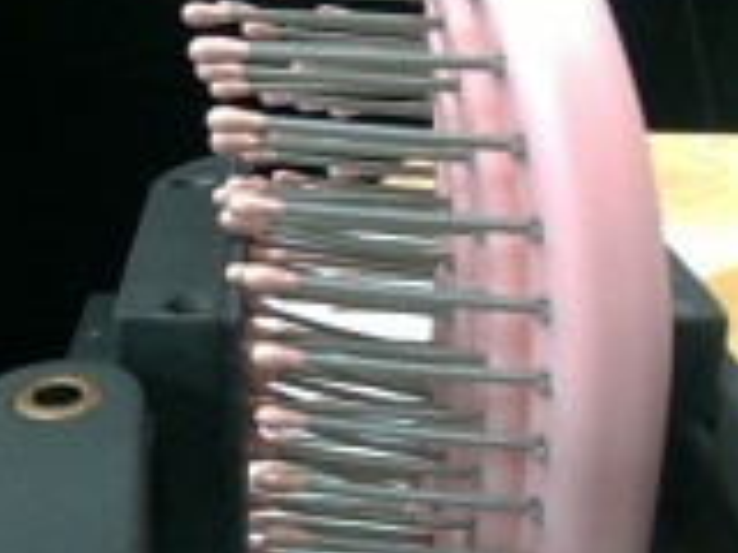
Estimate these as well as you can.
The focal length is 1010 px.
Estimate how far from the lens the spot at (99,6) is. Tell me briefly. Roughly 120.2cm from the viewpoint.
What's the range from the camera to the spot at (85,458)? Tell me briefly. Around 6.8cm.
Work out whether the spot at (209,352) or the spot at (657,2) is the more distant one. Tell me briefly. Probably the spot at (657,2).
